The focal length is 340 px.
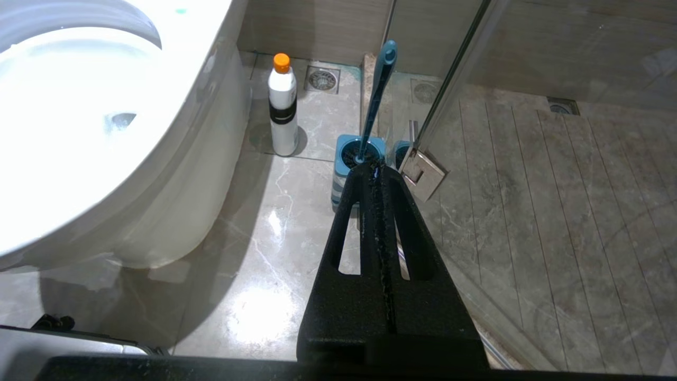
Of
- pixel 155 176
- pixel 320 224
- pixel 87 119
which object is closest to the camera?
pixel 155 176

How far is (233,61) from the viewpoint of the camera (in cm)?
73.1

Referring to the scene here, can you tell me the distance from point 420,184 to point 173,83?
1.301 ft

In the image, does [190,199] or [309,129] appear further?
[309,129]

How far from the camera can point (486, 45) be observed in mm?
356

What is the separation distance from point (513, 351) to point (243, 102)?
0.828 metres

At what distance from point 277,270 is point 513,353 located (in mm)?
515

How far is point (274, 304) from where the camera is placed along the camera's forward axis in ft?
2.293

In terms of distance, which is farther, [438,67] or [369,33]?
[369,33]

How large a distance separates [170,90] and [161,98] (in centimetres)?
1.6

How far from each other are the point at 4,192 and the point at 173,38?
1.019 feet

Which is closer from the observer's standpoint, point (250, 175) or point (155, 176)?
point (155, 176)

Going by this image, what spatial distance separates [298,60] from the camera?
1032 millimetres

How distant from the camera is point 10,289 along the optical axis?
2.143ft

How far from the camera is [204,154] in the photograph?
679mm

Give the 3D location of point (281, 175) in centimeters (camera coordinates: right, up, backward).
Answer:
(-14.3, 4.0, -84.0)

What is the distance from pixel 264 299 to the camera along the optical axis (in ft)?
2.298

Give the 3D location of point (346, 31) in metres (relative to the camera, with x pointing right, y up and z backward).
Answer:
(0.019, 0.457, -0.964)

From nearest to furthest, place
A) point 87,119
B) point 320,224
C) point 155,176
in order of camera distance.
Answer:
point 155,176 < point 87,119 < point 320,224

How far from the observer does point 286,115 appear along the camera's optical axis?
731 millimetres

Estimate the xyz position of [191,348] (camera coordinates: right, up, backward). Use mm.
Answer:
(-280, -297, -635)

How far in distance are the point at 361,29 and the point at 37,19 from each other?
71.2cm

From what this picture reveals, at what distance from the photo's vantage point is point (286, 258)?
0.757m
